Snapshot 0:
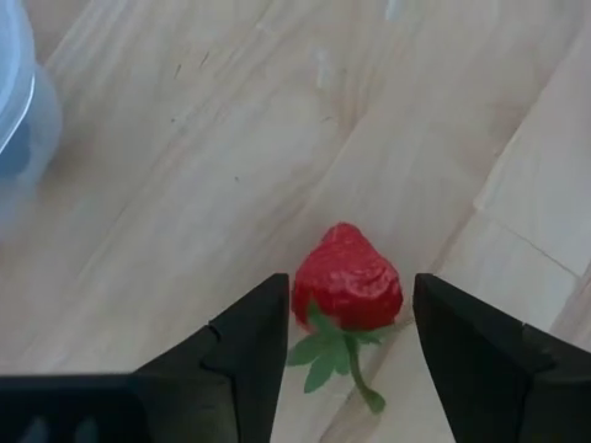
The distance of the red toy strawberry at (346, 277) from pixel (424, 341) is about 1 inch.
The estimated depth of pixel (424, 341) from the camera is 4 inches.
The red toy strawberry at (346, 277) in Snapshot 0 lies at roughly 4 inches from the camera.
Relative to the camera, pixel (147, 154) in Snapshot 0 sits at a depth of 5 inches.
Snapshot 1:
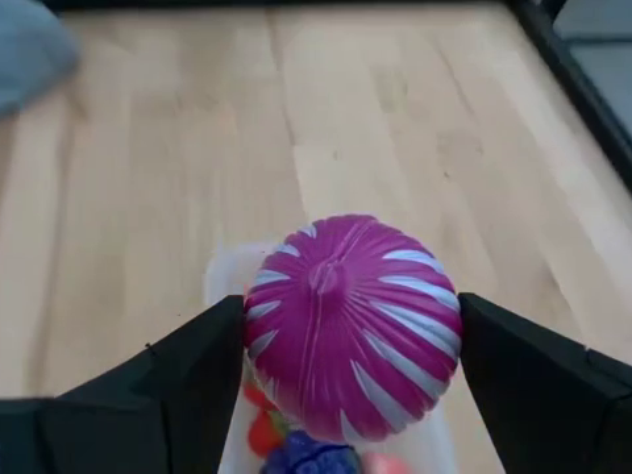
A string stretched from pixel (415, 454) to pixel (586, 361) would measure 8 inches.
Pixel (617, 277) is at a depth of 14 inches.
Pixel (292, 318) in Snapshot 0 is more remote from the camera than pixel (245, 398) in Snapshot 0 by 2 inches.
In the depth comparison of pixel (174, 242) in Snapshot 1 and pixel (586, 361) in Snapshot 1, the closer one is pixel (586, 361) in Snapshot 1.
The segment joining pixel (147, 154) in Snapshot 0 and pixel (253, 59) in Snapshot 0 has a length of 2 inches.
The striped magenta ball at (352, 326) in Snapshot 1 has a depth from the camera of 3 inches.
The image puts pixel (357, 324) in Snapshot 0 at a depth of 4 inches.
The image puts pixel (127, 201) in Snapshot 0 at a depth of 5 inches.
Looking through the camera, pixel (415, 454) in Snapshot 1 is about 10 inches away.
